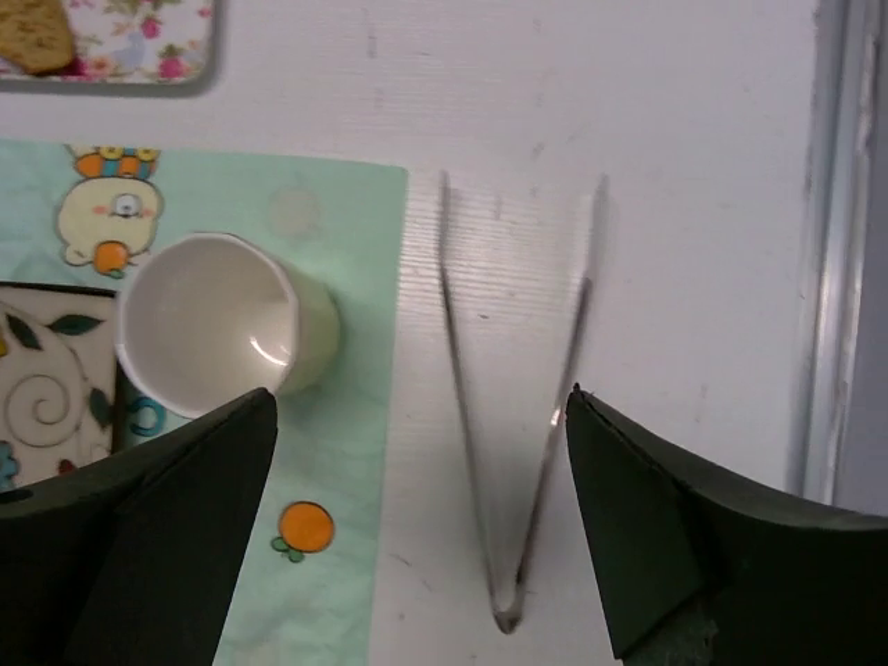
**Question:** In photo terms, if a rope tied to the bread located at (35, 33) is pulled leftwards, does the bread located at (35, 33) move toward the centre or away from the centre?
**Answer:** away from the centre

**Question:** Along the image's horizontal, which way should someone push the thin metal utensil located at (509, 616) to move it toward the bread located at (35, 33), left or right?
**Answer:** left

